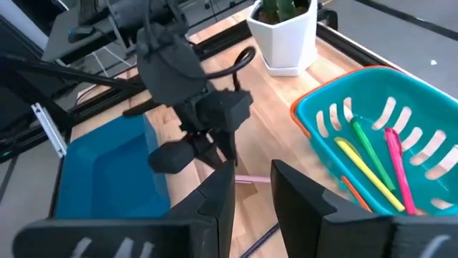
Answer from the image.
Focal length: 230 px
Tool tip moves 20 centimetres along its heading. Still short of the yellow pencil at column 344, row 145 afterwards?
Yes.
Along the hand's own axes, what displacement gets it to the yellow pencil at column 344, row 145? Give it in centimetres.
The gripper should go 17.3 centimetres to the right, 10.5 centimetres down and 25.3 centimetres forward.
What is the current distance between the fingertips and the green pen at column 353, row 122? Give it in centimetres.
35.5 centimetres from the fingertips.
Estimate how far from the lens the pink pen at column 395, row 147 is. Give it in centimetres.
Its depth is about 35.5 centimetres.
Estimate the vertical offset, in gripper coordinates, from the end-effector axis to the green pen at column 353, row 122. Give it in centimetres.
For the arm to point straight at the green pen at column 353, row 122, its up/down shift in the tool frame is 7.4 centimetres down.
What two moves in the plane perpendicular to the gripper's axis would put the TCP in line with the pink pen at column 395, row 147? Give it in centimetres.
Aligning the claw with the pink pen at column 395, row 147 in gripper coordinates takes 23.9 centimetres to the right and 9.5 centimetres down.
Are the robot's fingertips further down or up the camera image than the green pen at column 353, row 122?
The robot's fingertips are further down in the camera image.
